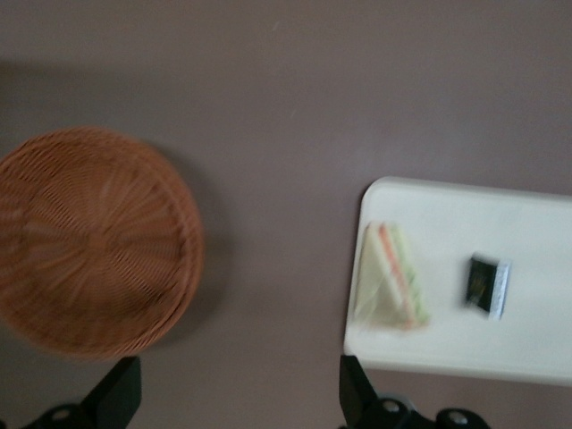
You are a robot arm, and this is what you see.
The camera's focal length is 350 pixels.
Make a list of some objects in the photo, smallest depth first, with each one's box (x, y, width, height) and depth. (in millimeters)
1. brown wicker basket: [0, 128, 204, 230], 473 mm
2. white tray: [344, 178, 228, 206], 494 mm

